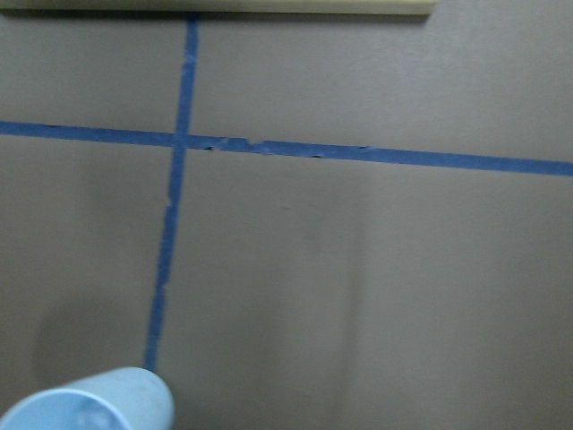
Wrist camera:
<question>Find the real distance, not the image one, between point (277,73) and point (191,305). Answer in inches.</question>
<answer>7.0 in.</answer>
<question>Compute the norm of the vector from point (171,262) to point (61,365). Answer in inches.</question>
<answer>4.1 in.</answer>
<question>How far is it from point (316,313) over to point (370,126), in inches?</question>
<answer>5.4 in.</answer>
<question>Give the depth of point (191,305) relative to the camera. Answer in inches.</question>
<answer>11.4 in.</answer>
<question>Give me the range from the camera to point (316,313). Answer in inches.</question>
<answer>11.3 in.</answer>
